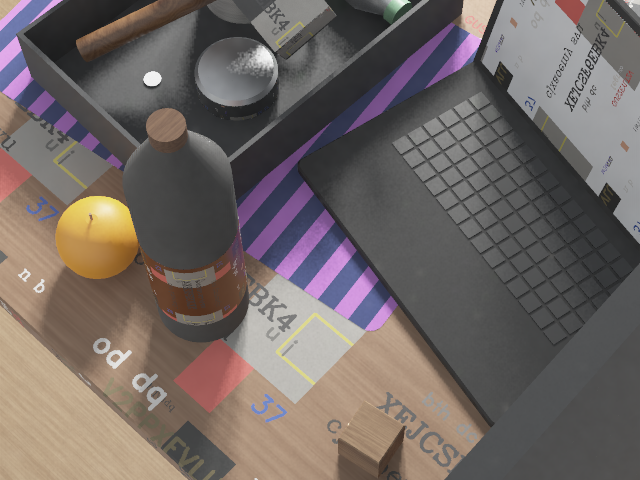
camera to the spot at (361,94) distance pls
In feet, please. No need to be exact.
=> 5 ft
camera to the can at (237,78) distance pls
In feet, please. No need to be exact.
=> 4 ft
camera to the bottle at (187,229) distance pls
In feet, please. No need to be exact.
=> 3 ft
